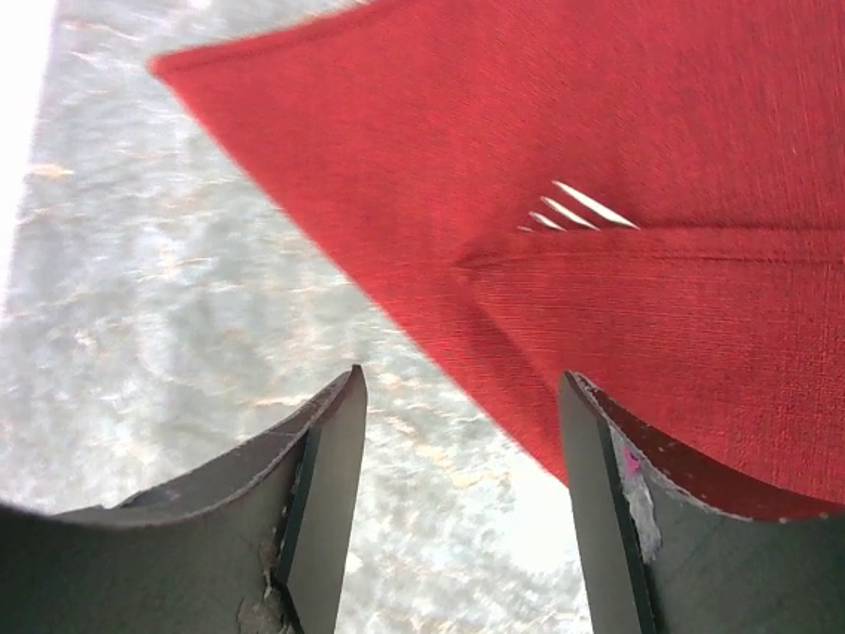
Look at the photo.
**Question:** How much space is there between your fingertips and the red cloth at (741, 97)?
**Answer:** 12.5cm, roughly.

